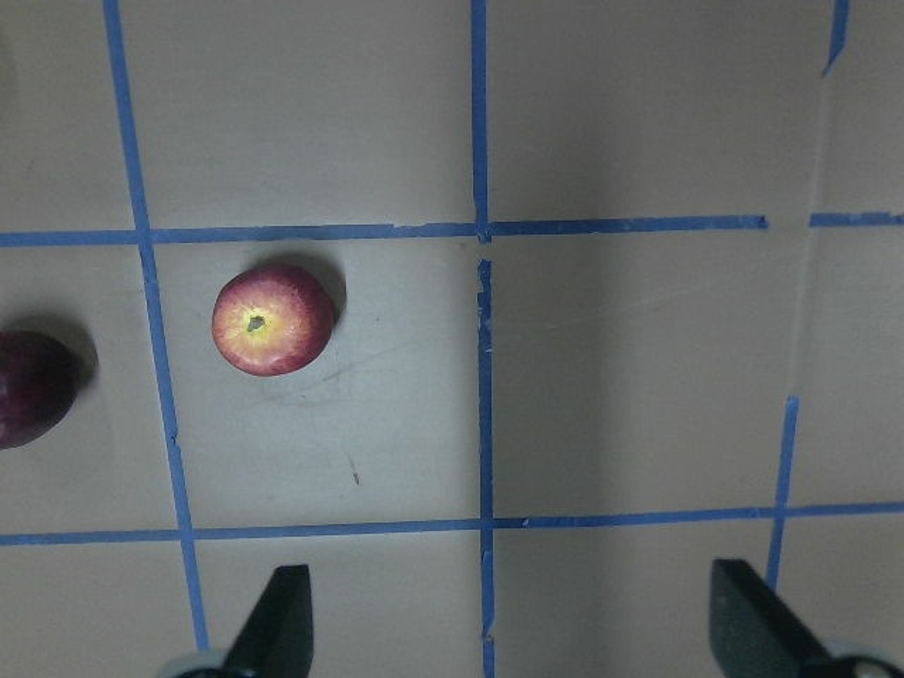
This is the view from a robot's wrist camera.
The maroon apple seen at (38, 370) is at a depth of forty-four centimetres.
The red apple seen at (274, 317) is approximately eight centimetres in width.
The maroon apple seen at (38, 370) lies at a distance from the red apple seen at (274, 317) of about seventeen centimetres.
